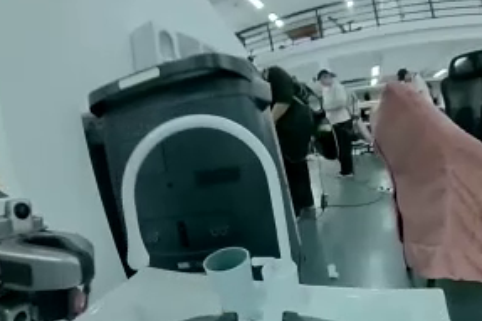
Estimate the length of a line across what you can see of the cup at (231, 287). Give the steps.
Physical size ~ 11.2 cm
Endpoints: (224, 250), (237, 312)
Size in the image = sqrt((237 - 224)**2 + (312 - 250)**2) = 63 px
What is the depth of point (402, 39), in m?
4.303
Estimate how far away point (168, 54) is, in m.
1.865
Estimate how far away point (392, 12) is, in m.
4.407
